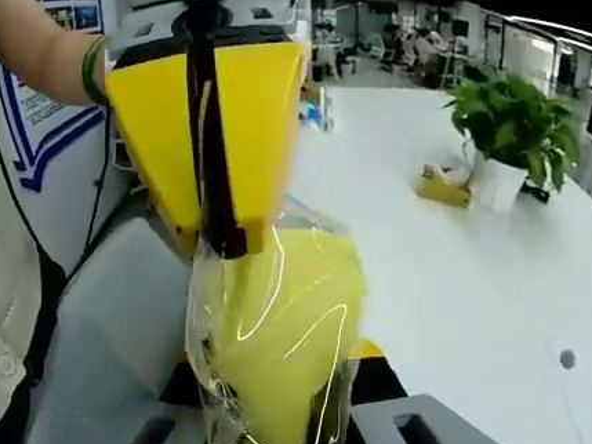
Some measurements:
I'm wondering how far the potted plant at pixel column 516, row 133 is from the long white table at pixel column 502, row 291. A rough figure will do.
315 mm.
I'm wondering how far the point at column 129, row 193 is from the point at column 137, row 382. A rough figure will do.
2131 mm.
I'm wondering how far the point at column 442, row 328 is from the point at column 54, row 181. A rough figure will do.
1796 mm.
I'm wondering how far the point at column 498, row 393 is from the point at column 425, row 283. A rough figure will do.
236 mm.
